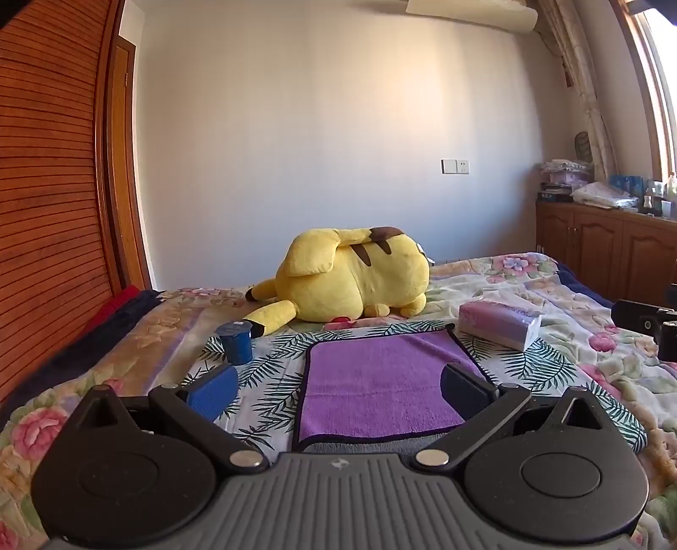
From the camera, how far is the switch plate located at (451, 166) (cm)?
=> Roughly 163.8 cm.
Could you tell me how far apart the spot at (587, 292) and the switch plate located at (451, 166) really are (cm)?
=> Estimated: 113.7 cm.
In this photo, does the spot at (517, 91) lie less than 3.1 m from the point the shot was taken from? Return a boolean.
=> true
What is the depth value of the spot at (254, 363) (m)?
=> 0.551 m, roughly.
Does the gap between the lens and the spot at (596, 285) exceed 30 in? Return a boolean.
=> true
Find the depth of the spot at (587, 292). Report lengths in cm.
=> I'd say 77.5 cm.
